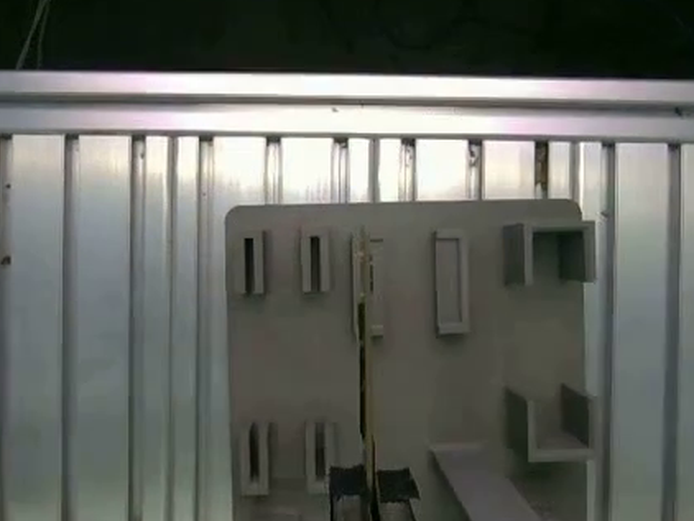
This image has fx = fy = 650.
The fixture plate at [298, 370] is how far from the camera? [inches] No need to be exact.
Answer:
About 15 inches from the camera.
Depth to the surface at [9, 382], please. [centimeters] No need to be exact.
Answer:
38 centimeters or so.
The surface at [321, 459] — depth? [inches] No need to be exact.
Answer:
About 15 inches.
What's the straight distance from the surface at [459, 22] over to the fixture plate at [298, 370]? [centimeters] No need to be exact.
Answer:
Close to 99 centimeters.
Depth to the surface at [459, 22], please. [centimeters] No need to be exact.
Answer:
Depth: 120 centimeters.
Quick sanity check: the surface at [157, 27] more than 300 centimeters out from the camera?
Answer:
No
